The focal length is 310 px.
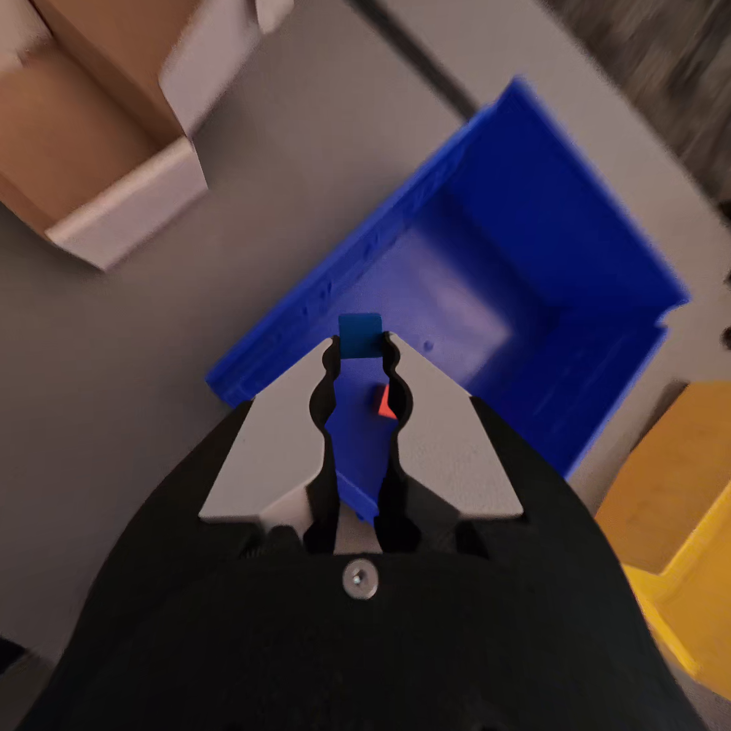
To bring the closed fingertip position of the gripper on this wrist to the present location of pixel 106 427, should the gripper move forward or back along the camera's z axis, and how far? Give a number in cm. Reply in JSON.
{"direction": "forward", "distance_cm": 8.2}

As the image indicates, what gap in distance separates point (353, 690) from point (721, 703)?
0.743 meters

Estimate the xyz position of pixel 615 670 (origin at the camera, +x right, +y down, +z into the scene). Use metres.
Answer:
(0.033, 0.041, 0.041)

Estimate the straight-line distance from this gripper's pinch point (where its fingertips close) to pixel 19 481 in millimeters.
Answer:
275

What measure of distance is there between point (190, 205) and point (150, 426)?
0.181 meters

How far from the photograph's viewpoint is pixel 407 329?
28.9 cm

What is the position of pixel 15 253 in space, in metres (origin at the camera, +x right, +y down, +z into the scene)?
(-0.255, -0.081, 0.223)

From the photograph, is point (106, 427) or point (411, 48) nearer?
point (106, 427)

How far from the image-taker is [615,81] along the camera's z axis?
4.199ft

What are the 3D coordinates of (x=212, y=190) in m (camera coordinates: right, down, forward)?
(-0.127, -0.146, 0.256)

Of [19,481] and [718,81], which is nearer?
[19,481]

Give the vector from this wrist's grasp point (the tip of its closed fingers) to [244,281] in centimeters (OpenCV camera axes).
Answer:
(-10.1, -5.8, 10.7)

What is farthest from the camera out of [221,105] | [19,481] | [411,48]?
[411,48]

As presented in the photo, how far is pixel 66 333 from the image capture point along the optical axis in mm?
230

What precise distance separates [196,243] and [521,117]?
0.865 ft

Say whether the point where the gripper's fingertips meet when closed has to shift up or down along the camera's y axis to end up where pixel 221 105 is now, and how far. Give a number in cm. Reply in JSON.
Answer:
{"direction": "up", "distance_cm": 20.6}

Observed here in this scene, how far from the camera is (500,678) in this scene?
4.0 cm

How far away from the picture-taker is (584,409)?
231 mm

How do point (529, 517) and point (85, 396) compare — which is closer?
point (529, 517)

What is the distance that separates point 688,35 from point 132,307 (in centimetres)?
246.3

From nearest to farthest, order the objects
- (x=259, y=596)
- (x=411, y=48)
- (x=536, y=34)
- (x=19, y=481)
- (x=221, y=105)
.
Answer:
(x=259, y=596)
(x=19, y=481)
(x=221, y=105)
(x=411, y=48)
(x=536, y=34)

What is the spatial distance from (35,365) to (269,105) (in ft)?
0.919

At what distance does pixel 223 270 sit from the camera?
0.842ft

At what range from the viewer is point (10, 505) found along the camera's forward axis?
0.220m

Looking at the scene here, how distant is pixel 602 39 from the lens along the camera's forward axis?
4.169 ft

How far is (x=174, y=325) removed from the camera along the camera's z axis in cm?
24.7

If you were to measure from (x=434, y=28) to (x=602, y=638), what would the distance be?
45.9 cm
